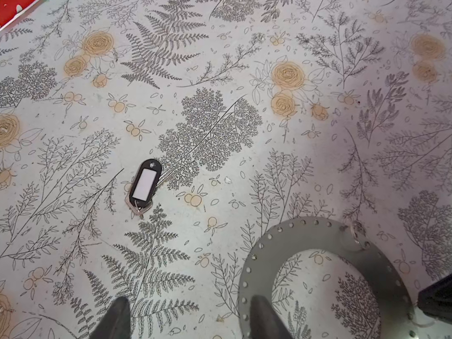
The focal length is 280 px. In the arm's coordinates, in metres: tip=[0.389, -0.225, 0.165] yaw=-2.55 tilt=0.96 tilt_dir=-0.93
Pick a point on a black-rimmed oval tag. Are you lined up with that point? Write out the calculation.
Black-rimmed oval tag: pixel (146, 185)
Going straight down, the gripper lands at: (202, 312)
Error right in the picture ~ -0.052 m
Error up in the picture ~ 0.101 m
Picture right, in the arm's axes = (cos(yaw), sin(yaw)) = (cos(-2.55), sin(-2.55)) = (-0.830, -0.558)
Picture up, in the arm's axes = (-sin(yaw), cos(yaw)) = (0.558, -0.830)
Move = error right * picture right + error up * picture up = -0.052 * (-0.830, -0.558) + 0.101 * (0.558, -0.830) = (0.100, -0.055) m
Goal = tip + move = (0.389, -0.225) + (0.100, -0.055) = (0.489, -0.280) m
Distance to move = sqrt(0.100**2 + (-0.055)**2) = 0.114 m
Lined up (within 0.02 m)? 0.114 >= 0.02, so no
